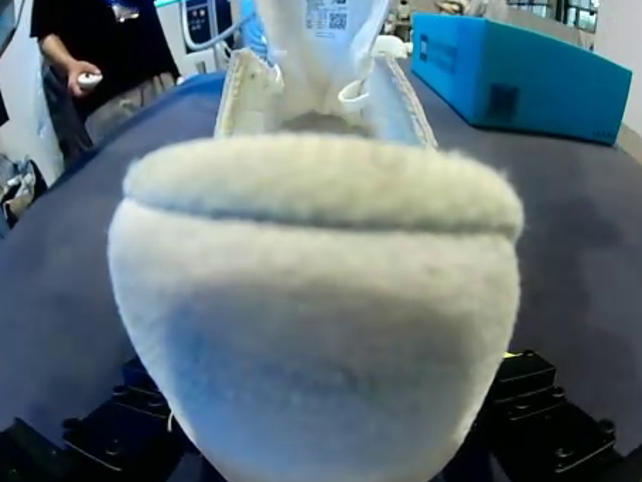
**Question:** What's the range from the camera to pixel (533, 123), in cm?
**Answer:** Depth: 30.0 cm.

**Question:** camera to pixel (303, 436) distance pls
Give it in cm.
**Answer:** I'd say 4.8 cm.

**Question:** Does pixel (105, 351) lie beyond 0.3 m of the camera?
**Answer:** No.

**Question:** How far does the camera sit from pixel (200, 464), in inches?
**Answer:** The depth is 3.7 in.

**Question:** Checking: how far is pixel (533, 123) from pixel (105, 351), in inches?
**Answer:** Just about 19.5 in.

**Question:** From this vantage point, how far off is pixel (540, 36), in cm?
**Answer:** Looks like 21.6 cm.

